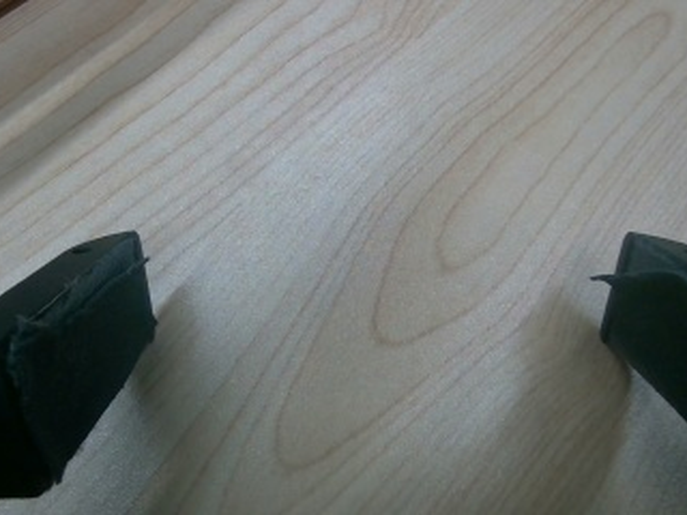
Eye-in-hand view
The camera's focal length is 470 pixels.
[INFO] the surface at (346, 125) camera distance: 118 mm.
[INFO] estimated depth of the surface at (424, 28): 131 mm.
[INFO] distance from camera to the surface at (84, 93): 121 mm.
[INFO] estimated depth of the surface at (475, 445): 89 mm.
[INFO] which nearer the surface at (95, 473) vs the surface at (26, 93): The surface at (95, 473).
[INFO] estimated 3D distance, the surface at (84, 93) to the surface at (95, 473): 93 mm.
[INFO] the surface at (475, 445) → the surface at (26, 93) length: 138 mm.
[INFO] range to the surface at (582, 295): 101 mm.
